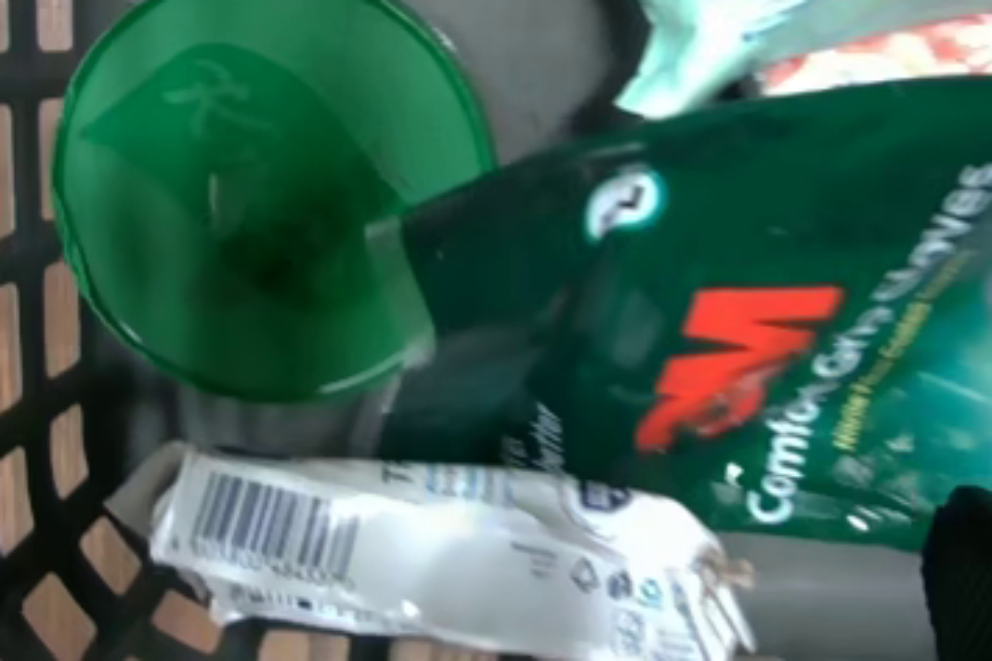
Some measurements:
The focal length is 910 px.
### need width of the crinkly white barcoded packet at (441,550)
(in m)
0.03 m

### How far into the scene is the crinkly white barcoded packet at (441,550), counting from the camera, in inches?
The crinkly white barcoded packet at (441,550) sits about 7 in away.

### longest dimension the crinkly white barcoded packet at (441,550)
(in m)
Maybe 0.11 m.

